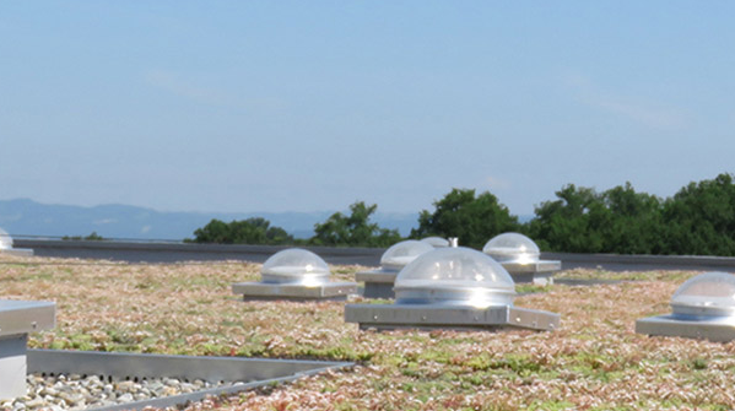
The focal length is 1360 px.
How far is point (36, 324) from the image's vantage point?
12.1 meters

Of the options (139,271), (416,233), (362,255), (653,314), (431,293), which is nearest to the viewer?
(431,293)

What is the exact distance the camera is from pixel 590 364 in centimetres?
1337

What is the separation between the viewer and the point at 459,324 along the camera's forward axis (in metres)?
16.4

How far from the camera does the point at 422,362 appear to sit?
1373 cm

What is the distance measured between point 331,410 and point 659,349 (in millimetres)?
5495

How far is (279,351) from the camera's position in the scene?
574 inches

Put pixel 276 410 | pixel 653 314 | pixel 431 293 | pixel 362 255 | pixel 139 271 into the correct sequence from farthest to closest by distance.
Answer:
pixel 362 255
pixel 139 271
pixel 653 314
pixel 431 293
pixel 276 410

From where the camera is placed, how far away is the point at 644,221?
5384 cm

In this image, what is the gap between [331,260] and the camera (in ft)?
136

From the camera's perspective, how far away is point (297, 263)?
2421 cm

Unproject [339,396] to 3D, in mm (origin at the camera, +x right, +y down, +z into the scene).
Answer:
(-235, 1596, 11316)

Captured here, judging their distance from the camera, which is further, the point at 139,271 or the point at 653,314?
the point at 139,271

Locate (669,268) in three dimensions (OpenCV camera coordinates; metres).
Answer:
(8.61, 1.79, 38.79)

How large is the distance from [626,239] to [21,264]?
25.5 meters

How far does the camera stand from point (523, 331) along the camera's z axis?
16.3 m

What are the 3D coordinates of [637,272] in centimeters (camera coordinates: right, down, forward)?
(704, 176, 3546)

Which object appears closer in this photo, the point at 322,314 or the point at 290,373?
the point at 290,373

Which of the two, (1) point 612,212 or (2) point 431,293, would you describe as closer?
(2) point 431,293

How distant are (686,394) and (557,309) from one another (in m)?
10.9

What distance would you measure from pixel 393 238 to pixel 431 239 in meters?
27.3

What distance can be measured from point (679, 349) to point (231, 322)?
232 inches

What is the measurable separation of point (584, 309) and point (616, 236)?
2967 cm
